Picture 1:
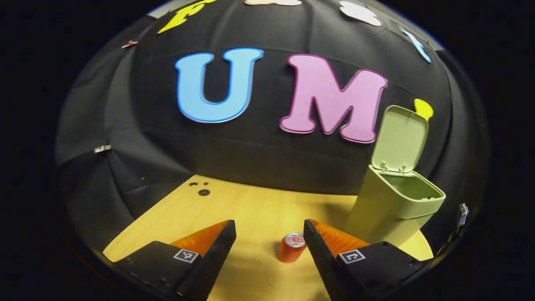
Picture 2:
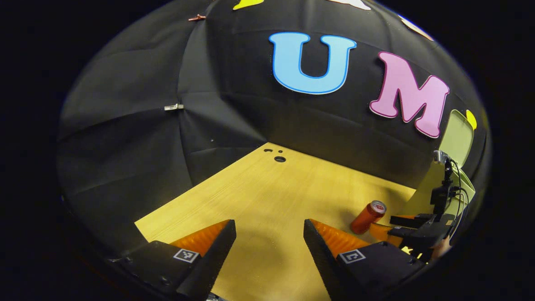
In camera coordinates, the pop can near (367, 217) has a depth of 27 centimeters.
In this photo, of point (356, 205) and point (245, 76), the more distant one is point (245, 76).
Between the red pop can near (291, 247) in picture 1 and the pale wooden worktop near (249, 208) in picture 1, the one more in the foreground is the red pop can.
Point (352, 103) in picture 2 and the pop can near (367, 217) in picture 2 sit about 44 centimeters from each other.
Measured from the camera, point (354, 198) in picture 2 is 43 centimeters away.
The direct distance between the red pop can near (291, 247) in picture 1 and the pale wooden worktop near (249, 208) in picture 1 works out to 29 centimeters.
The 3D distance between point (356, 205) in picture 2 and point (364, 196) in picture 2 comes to 8 centimeters.
